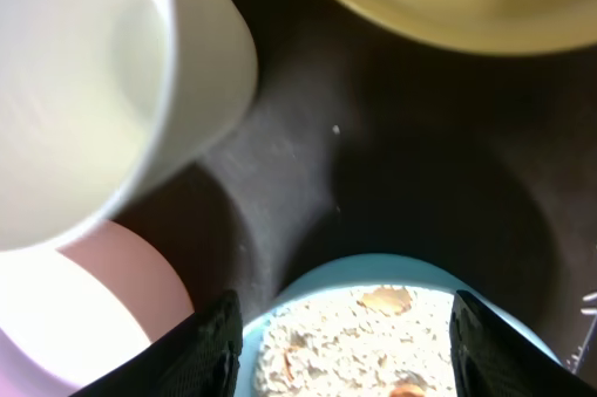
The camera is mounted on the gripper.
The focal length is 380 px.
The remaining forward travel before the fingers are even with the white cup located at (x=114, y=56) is 69 mm.
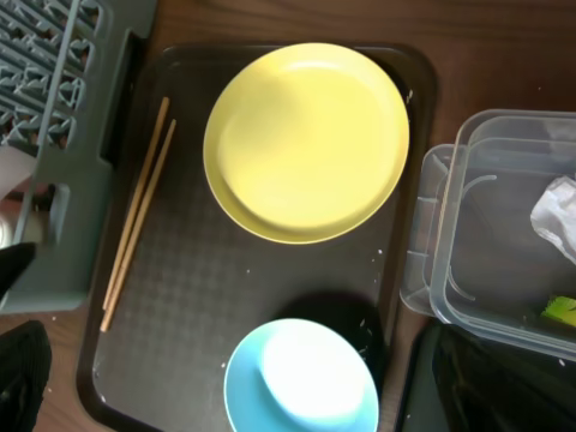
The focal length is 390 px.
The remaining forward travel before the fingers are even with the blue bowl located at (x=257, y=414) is 162 mm.
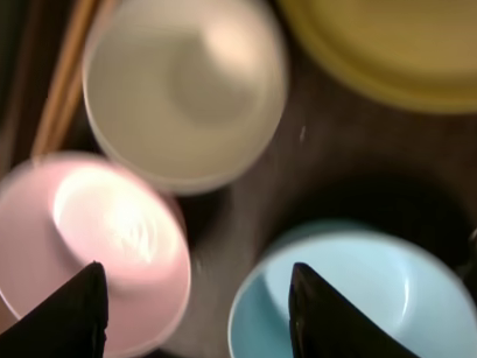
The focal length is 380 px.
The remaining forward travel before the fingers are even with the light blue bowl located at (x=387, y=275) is 101 mm.
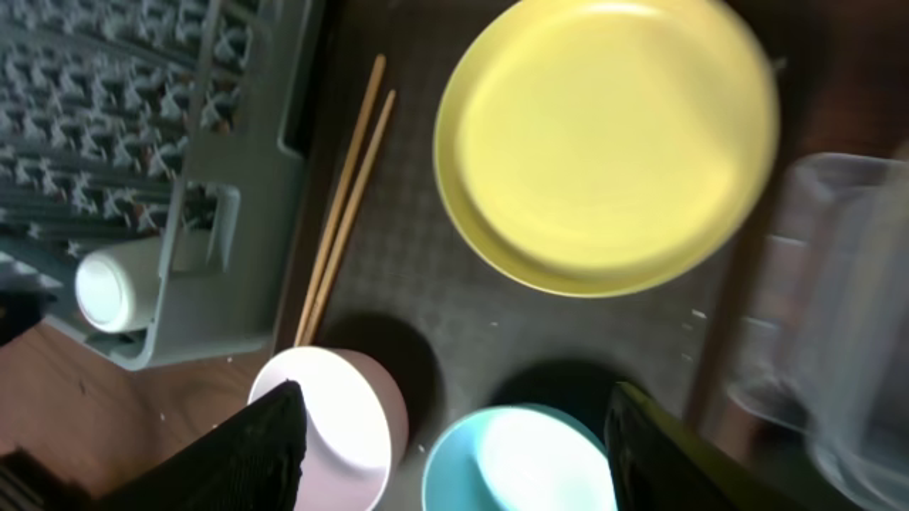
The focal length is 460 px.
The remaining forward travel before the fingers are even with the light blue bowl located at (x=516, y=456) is 140 mm.
